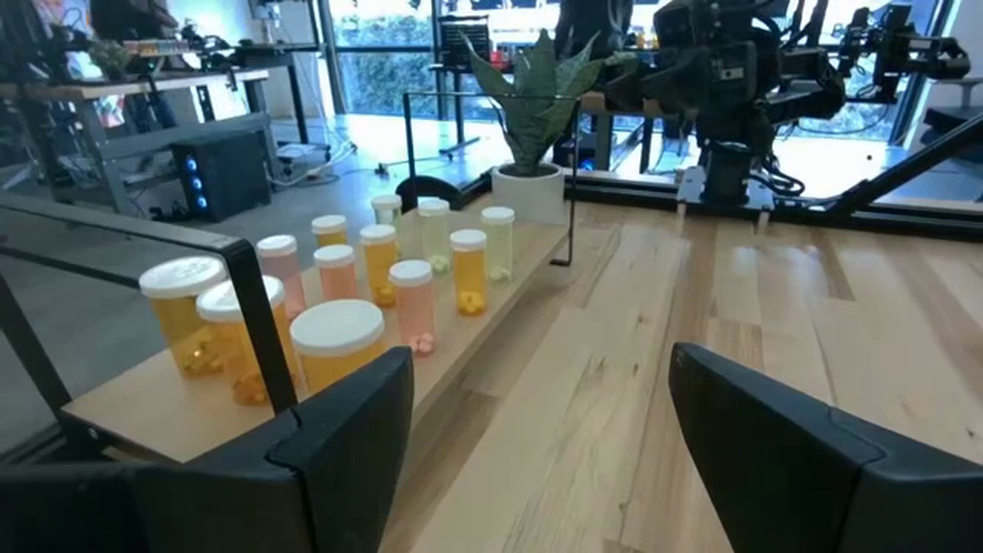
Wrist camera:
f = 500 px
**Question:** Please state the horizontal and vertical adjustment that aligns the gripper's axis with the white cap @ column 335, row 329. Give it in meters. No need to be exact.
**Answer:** left 0.09 meters, then down 0.05 meters

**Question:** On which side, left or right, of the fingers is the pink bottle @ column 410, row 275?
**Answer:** left

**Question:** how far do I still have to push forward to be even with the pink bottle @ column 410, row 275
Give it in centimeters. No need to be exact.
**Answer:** about 19 centimeters

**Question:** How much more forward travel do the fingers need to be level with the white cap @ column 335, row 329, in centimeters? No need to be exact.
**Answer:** about 13 centimeters

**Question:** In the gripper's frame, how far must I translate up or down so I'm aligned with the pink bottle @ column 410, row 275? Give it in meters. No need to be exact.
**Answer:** down 0.05 meters

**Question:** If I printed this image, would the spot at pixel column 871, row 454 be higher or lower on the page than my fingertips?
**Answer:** lower

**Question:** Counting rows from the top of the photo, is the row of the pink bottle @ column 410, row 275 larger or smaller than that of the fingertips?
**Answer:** smaller

